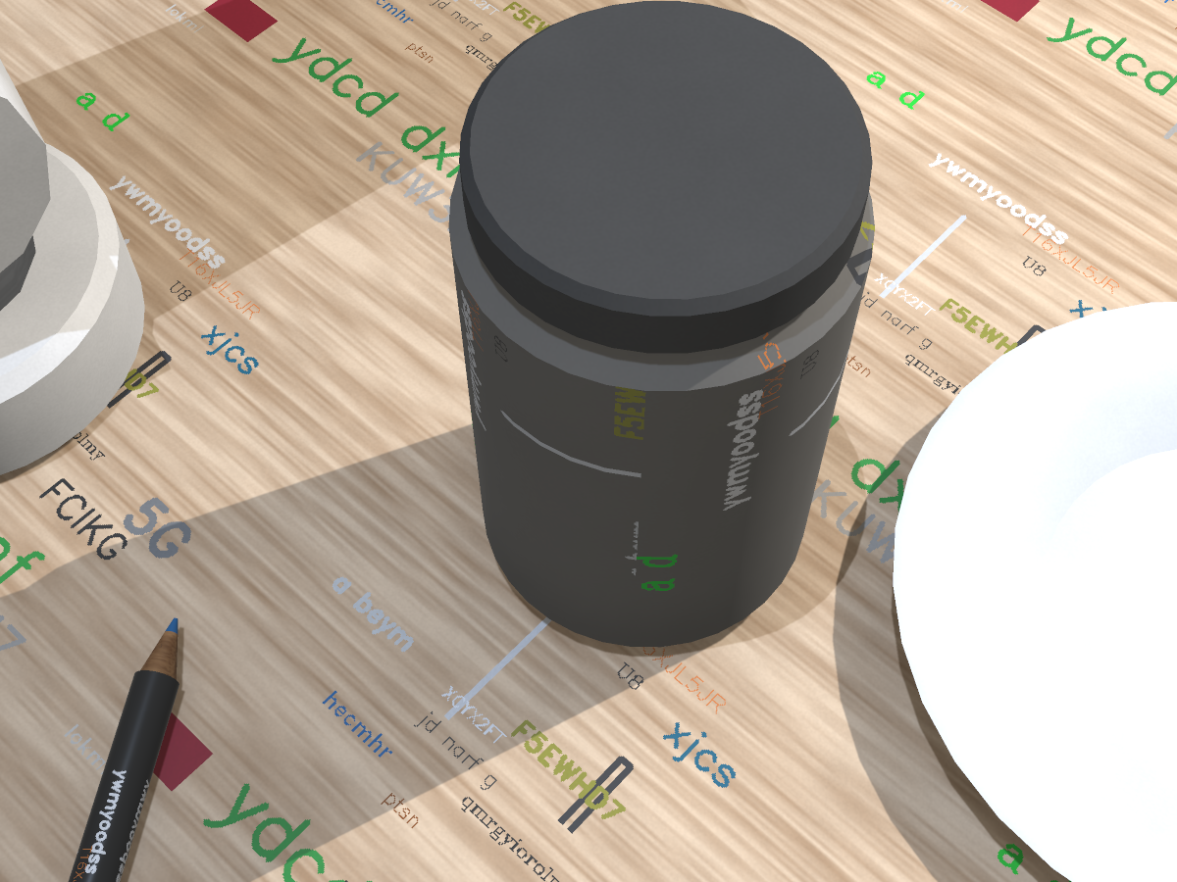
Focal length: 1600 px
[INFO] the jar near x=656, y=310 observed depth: 27 cm
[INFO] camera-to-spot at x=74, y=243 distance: 40 cm
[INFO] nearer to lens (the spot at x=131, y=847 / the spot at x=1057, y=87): the spot at x=131, y=847
